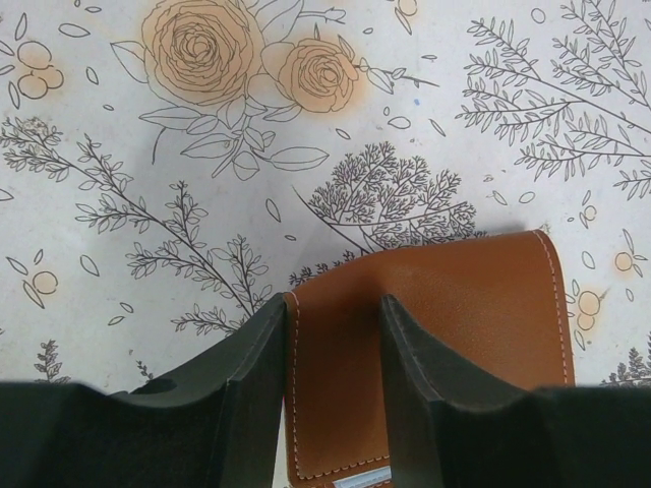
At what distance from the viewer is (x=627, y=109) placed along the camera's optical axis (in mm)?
179

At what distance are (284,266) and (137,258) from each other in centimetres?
4.9

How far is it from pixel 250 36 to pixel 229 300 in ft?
0.30

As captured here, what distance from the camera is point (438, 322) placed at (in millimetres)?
147

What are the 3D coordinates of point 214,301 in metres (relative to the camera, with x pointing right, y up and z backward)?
(-0.038, -0.020, -0.151)

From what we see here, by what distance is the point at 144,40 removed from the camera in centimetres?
14.7

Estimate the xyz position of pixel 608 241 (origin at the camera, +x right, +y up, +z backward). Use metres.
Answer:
(0.119, 0.001, -0.178)

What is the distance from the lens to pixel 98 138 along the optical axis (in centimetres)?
14.5

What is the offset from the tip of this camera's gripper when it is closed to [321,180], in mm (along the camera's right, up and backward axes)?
(-5, 43, -8)

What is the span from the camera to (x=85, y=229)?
14.4 cm

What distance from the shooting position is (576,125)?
175 mm

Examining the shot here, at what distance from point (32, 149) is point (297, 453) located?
126 mm

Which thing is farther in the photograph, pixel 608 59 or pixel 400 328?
pixel 608 59

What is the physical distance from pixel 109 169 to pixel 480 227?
5.27 inches

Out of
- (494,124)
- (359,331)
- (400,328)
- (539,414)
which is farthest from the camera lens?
(494,124)

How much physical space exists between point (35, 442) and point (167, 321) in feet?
0.40

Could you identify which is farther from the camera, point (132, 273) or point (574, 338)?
point (574, 338)

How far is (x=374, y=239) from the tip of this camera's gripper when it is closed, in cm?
2.9

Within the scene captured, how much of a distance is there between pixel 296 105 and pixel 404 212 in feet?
0.18

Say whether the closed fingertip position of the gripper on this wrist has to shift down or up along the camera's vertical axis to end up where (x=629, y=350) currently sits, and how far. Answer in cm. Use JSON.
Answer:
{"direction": "down", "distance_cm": 2.5}

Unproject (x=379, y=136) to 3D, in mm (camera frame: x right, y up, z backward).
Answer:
(20, 39, -161)

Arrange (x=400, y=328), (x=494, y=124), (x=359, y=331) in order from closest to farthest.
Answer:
(x=400, y=328) < (x=359, y=331) < (x=494, y=124)

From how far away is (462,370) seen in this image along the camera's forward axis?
8.2cm

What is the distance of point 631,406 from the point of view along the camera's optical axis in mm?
32

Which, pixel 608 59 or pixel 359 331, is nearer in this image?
pixel 359 331

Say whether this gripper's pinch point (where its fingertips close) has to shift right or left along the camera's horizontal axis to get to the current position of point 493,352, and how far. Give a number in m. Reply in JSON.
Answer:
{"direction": "right", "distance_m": 0.054}

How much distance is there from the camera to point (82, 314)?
0.14 meters
